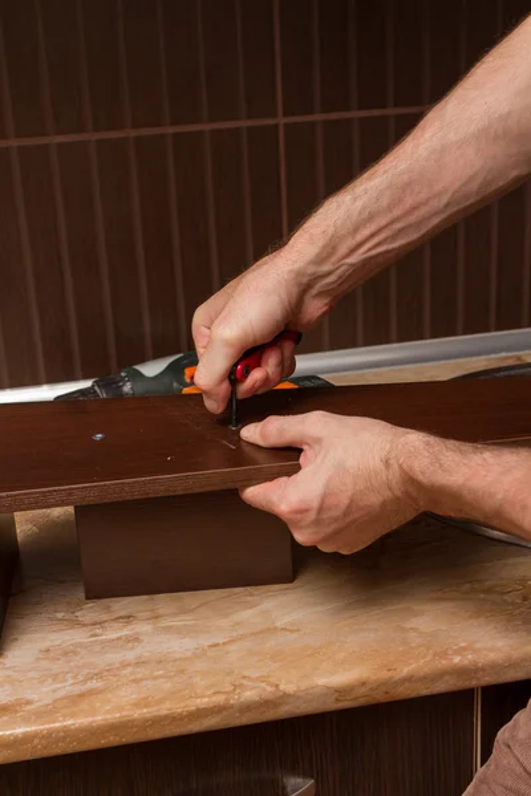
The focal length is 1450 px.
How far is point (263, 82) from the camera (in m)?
1.31
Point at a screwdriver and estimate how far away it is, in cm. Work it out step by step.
Position in the image: (251, 365)
Edges: (230, 427), (286, 329)
Size in pixels = √((286 - 230)² + (427 - 329)²) = 113 px
True size ≈ 7.7 cm
Distance = focal length · true size / size in pixels = 1450 · 7.7 / 113 = 98.8 cm
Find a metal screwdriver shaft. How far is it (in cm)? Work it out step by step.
Position in the image: (234, 401)
Edges: (232, 373), (234, 427)
Size in pixels = √((234 - 232)² + (427 - 373)²) = 54 px
True size ≈ 3.7 cm
Distance = focal length · true size / size in pixels = 1450 · 3.7 / 54 = 99.4 cm
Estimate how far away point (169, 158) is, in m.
1.31
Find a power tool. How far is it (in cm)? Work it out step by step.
Position in the image: (179, 377)
Edges: (55, 398), (328, 382)
Size in pixels = √((328 - 55)² + (398 - 382)²) = 273 px
True size ≈ 24.1 cm
Distance = focal length · true size / size in pixels = 1450 · 24.1 / 273 = 128.0 cm
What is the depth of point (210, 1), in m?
1.26
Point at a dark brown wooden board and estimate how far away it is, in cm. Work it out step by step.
Position in the image: (179, 545)
Edges: (81, 545), (291, 545)
Size in pixels = 291 - 81 = 210 px
True size ≈ 14.1 cm
Distance = focal length · true size / size in pixels = 1450 · 14.1 / 210 = 97.4 cm
